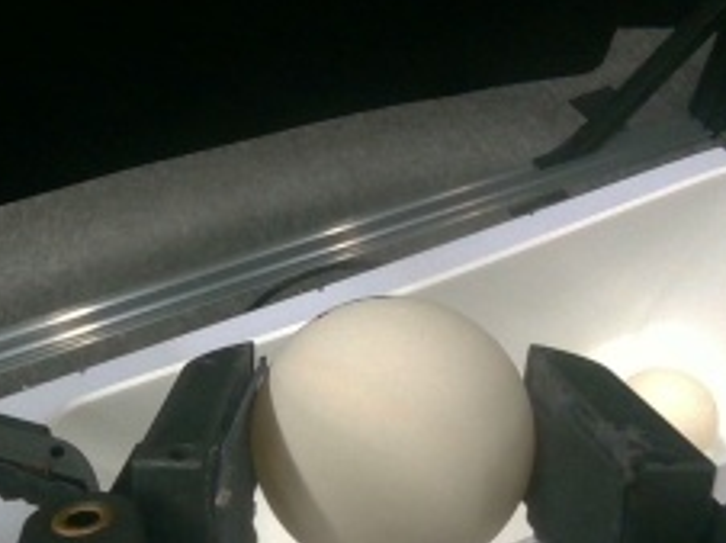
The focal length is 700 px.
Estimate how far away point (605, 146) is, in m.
1.355
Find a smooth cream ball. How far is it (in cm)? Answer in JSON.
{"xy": [669, 390], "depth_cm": 26.5}
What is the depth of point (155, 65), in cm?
108.1
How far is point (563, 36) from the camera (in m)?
1.263
